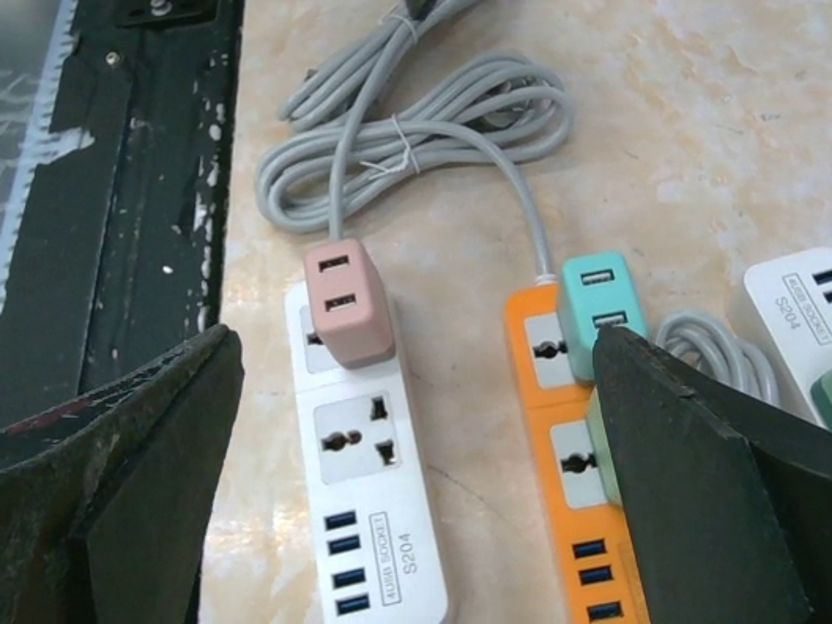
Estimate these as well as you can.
With image x growing to the right, if the target is the orange power strip at (588, 528) and the gripper is at the plug at (347, 293), is the error (target x minus gripper x) positive or negative?
=> positive
Would it be wrong to deny that the teal charger at (598, 293) is to the left of the white power strip at (371, 514), from the camera's perspective?
=> no
Which direction, as seen by the camera, would carry the teal charger at (598, 293) away from the white power strip at (371, 514) rather than toward it: right or left?
=> right
After turning the image a quarter turn clockwise, would the orange power strip at (588, 528) sit below or above the plug at (347, 293)?
=> below
